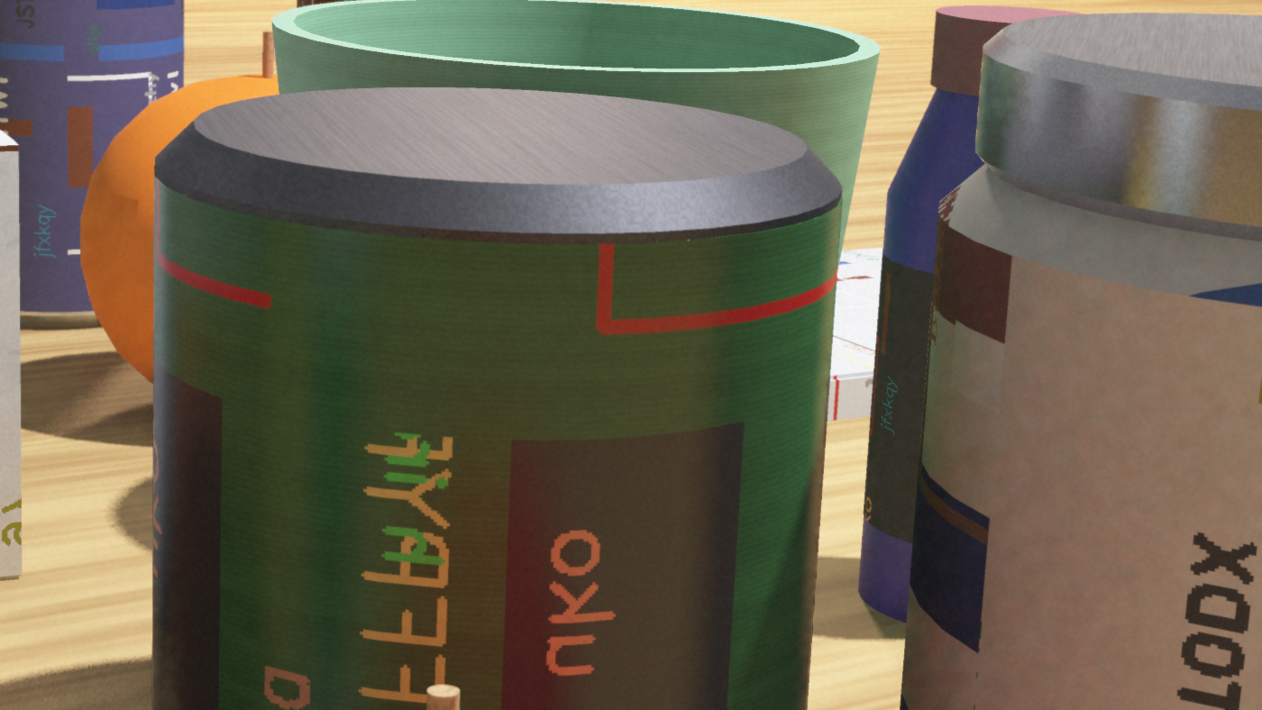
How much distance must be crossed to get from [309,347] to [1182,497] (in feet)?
0.282

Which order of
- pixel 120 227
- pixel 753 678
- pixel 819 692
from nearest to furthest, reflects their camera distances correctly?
pixel 753 678
pixel 819 692
pixel 120 227

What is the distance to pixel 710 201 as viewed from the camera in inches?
9.84

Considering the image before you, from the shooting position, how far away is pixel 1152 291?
0.246m

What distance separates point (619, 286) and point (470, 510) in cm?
2.6

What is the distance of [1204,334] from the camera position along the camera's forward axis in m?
0.244

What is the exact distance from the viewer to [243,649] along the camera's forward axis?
259mm

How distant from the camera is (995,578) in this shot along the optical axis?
10.47 inches

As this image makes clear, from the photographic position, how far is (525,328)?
0.243 meters

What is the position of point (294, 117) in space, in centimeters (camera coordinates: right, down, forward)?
(-3.7, -2.6, 27.7)

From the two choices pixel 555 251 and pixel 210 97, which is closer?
pixel 555 251

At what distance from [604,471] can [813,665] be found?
193 mm

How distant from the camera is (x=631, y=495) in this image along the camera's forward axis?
0.821 feet

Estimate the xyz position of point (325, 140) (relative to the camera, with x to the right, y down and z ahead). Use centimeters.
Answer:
(-3.2, -2.2, 26.3)

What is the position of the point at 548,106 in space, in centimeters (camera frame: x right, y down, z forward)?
(-1.0, -2.9, 29.5)

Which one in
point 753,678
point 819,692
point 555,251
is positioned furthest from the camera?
point 819,692

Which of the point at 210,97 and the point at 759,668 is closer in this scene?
the point at 759,668

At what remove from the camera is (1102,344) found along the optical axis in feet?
0.822

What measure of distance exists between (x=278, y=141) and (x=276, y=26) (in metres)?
0.097

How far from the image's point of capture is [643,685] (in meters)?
0.256

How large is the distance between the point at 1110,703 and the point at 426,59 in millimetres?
127

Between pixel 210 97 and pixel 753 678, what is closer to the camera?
pixel 753 678
